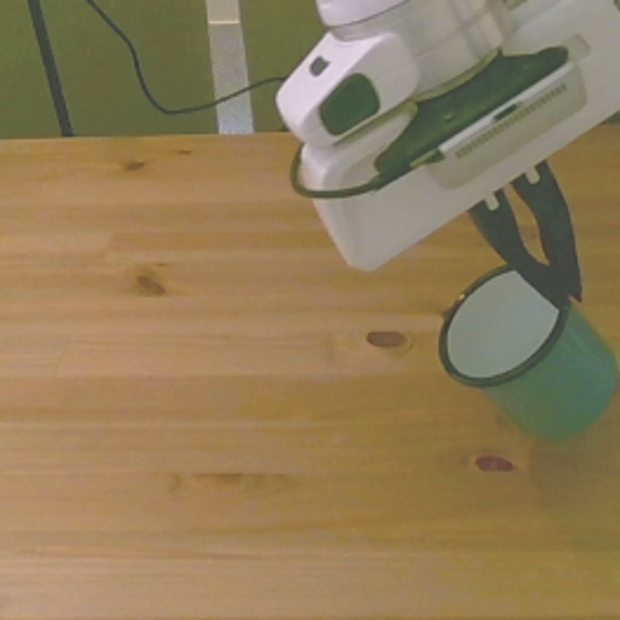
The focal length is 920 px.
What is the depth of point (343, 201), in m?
0.486
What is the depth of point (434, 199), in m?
0.502
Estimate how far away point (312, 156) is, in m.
0.481
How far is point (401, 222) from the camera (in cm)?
50.2
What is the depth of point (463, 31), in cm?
44.7
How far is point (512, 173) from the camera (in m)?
0.517
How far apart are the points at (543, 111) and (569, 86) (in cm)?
2.0
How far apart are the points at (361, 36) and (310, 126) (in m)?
0.051
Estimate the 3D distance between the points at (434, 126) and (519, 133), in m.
0.048
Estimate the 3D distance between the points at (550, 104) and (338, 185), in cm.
12.4
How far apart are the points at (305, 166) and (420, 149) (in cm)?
6.2
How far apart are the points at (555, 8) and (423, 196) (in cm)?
12.1
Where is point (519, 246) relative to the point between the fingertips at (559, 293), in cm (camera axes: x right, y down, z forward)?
-3.1, -3.0, -3.2
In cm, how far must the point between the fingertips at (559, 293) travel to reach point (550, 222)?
5.6
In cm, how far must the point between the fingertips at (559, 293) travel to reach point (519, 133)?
12.0
